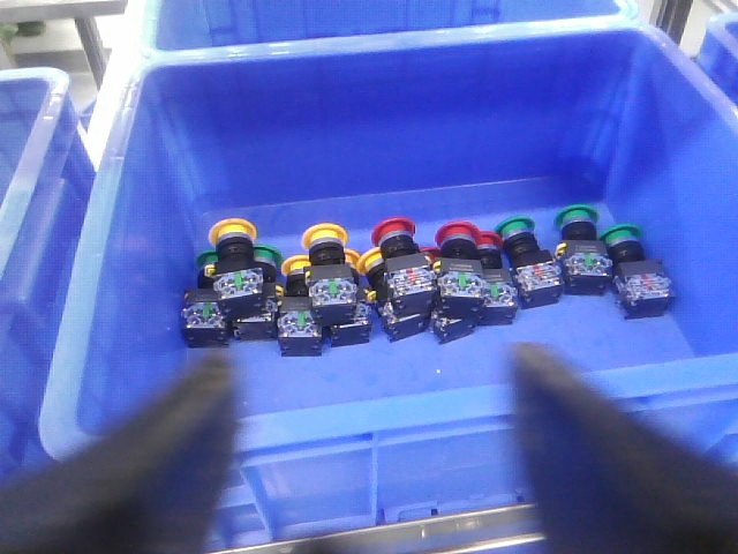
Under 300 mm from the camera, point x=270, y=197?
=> no
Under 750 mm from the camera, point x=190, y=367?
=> yes
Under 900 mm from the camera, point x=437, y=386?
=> yes
